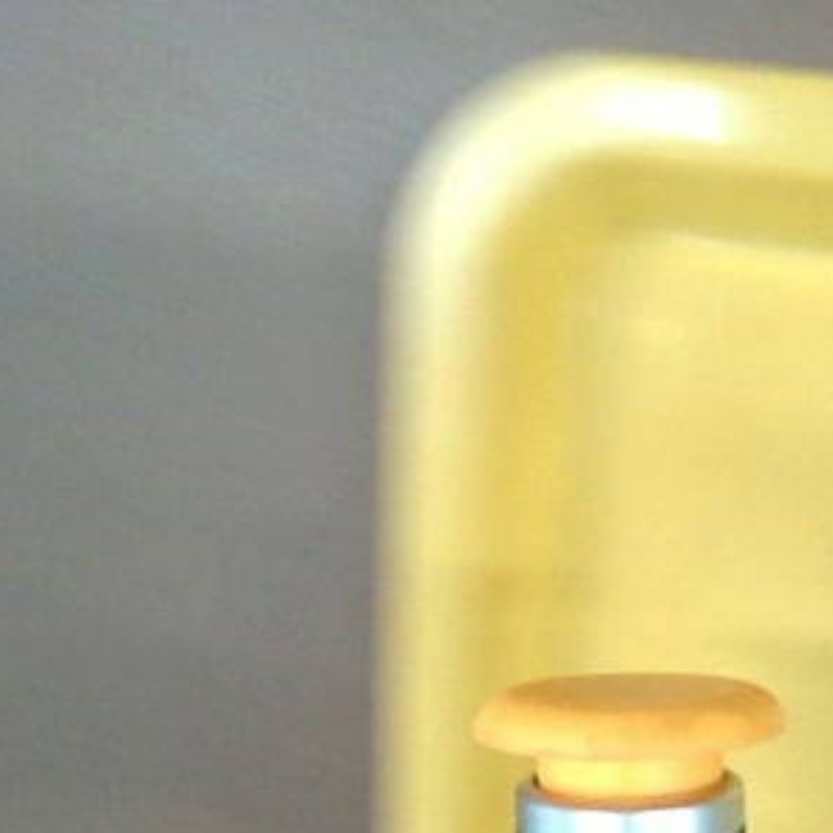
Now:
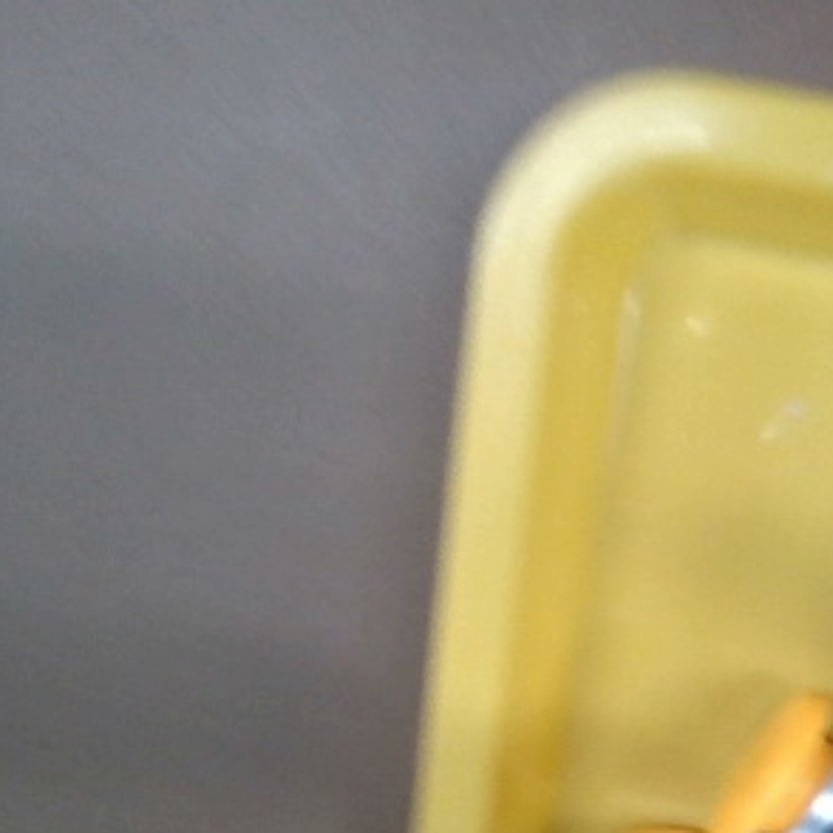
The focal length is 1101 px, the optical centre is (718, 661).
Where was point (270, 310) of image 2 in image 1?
[187, 326]
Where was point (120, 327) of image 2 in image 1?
[40, 353]
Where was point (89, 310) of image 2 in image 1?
[7, 337]
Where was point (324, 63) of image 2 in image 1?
[217, 56]
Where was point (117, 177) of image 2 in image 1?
[21, 194]
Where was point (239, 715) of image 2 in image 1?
[195, 749]
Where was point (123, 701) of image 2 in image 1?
[81, 737]
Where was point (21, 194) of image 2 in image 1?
out of view
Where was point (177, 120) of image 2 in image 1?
[74, 129]
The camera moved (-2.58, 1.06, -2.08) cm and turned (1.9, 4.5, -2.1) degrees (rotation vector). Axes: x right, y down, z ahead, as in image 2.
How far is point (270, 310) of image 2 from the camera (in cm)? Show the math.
In image 1: (187, 326)
Lens distortion: small
With the camera's turn undone = (187, 326) rotated by (-1.9, -4.5, 2.1) degrees = (95, 331)
Parallax in x = 95 − 270 = -175 px
Pixels from centre = 95 − 718 = -623 px
Depth = (focal length × move right − pixels from centre × move ahead) ÷ parallax = (1101 × (-2.58) − (-623) × (-2.08)) ÷ (-175) = (-2840.58 − 1295.84) ÷ (-175) = -4136.42 ÷ (-175) = 23.6 cm
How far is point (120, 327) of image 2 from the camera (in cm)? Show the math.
In image 1: (40, 353)
Lens distortion: too large to triangulate
Estimated depth ≈ 23.6 cm
